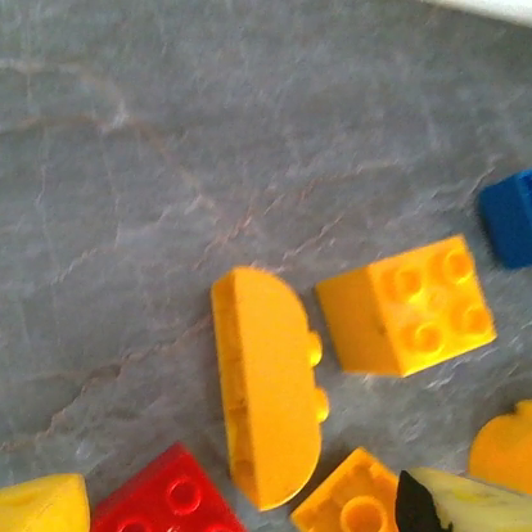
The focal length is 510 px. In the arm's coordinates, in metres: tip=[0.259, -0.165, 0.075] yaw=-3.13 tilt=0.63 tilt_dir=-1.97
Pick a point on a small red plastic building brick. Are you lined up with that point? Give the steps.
Small red plastic building brick: pixel (166, 530)
Going straight down, the gripper lands at: (193, 455)
Error right in the image: about -0.008 m
Error up in the image: about -0.019 m
Image right, in the arm's axes = (cos(yaw), sin(yaw)) = (cos(-3.13), sin(-3.13)) = (-1.000, -0.012)
Image up, in the arm's axes = (-sin(yaw), cos(yaw)) = (0.012, -1.000)
Move = error right * image right + error up * image up = -0.008 * (-1.000, -0.012) + (-0.019) * (0.012, -1.000) = (0.008, 0.019) m
Target = tip + move = (0.259, -0.165) + (0.008, 0.019) = (0.267, -0.146) m
Length of the move = sqrt(0.008^2 + 0.019^2) = 0.021 m
Lined up (within 0.02 m)? 0.021 >= 0.02, so no
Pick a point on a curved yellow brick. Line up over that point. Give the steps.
Curved yellow brick: pixel (269, 352)
Going straight down, the gripper lands at: (193, 455)
Error right in the image: about 0.017 m
Error up in the image: about 0.028 m
Image right, in the arm's axes = (cos(yaw), sin(yaw)) = (cos(-3.13), sin(-3.13)) = (-1.000, -0.012)
Image up, in the arm's axes = (-sin(yaw), cos(yaw)) = (0.012, -1.000)
Move = error right * image right + error up * image up = 0.017 * (-1.000, -0.012) + 0.028 * (0.012, -1.000) = (-0.017, -0.028) m
Target = tip + move = (0.259, -0.165) + (-0.017, -0.028) = (0.242, -0.193) m
Length of the move = sqrt((-0.017)^2 + (-0.028)^2) = 0.033 m
Already lined up (within 0.02 m)? 0.033 >= 0.02, so no
